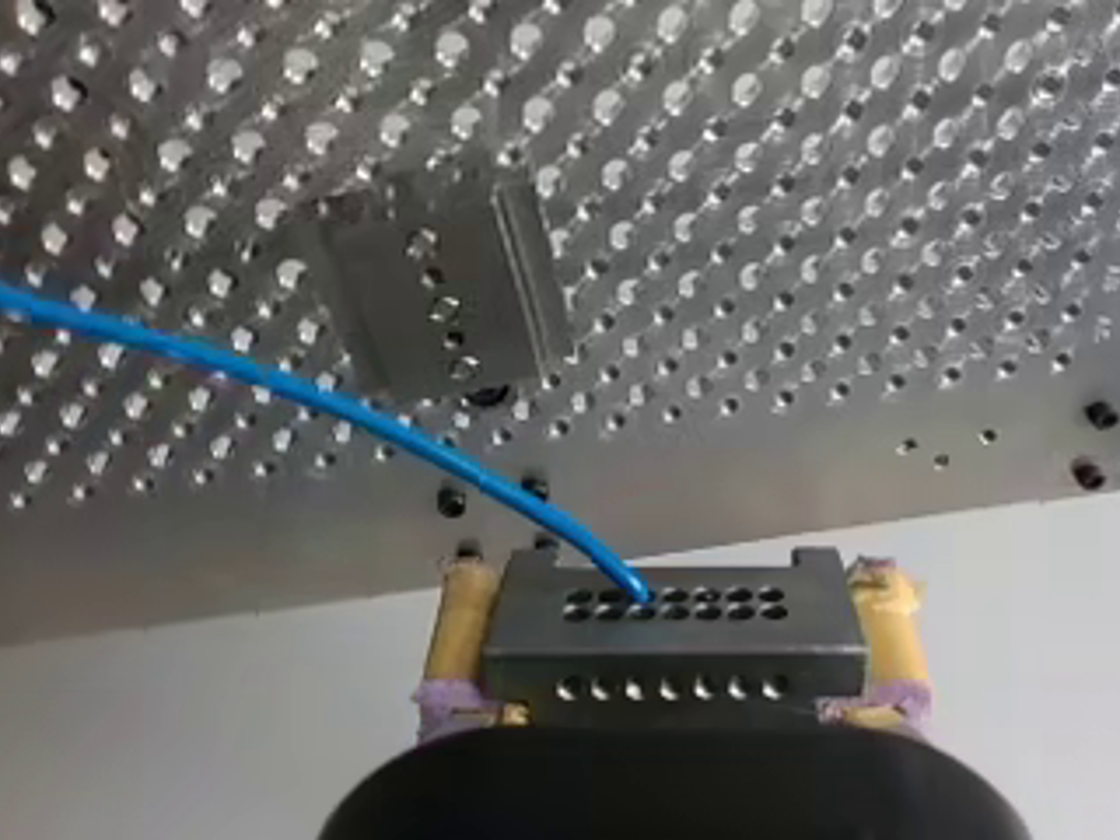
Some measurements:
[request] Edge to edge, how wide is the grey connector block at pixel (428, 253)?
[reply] 4.3 cm
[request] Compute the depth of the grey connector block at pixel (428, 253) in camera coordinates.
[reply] 19.7 cm
